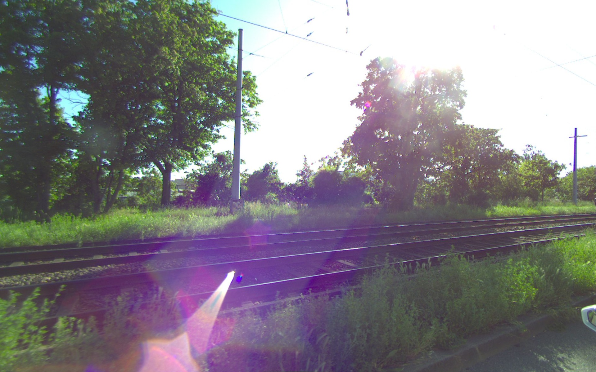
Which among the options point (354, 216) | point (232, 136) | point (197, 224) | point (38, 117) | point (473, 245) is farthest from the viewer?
point (232, 136)

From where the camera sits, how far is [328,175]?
28.6m

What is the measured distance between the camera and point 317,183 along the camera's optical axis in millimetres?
29027

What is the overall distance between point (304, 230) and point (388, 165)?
1605 centimetres

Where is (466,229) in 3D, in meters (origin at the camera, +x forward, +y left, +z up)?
(10.52, -5.73, -1.37)

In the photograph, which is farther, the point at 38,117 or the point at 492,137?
the point at 492,137

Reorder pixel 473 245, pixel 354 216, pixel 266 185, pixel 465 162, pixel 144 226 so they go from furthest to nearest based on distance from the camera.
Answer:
pixel 465 162
pixel 266 185
pixel 354 216
pixel 144 226
pixel 473 245

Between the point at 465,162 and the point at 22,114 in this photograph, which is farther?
the point at 465,162

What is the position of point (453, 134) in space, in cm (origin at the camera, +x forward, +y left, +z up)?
(2303, -1158, 391)

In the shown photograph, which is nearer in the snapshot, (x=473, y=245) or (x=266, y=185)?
(x=473, y=245)

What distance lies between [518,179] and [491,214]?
37721 mm

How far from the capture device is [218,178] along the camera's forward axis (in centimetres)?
2643

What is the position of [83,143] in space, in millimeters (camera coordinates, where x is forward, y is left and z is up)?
(13594, 9643, 1925)

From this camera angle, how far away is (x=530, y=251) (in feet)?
17.0

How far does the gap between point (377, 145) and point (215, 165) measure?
13.5 m

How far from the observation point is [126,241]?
8.01 meters

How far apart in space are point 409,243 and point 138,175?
27335 mm

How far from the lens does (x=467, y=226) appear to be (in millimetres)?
12093

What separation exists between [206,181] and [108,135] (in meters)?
11.1

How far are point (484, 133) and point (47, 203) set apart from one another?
40.9m

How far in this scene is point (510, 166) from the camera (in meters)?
40.9

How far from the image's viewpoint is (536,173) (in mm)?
36903

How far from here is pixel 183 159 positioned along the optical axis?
82.7ft
